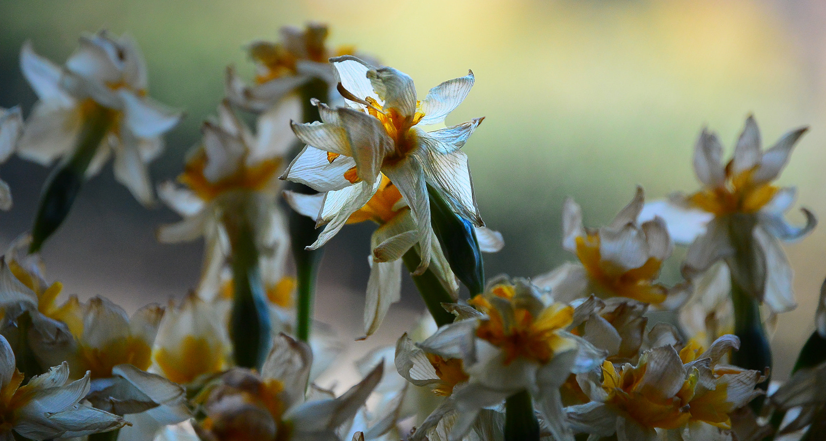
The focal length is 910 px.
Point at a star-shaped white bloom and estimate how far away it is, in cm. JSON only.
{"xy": [386, 148], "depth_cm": 21.6}
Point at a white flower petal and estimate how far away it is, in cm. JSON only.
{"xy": [451, 179], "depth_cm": 22.0}
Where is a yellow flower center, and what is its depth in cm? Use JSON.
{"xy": [524, 328], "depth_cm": 20.2}
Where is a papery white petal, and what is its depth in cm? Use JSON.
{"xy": [319, 171], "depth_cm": 22.2}
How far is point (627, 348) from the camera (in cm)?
24.0
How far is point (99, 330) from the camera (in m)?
0.249
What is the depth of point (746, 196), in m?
0.299
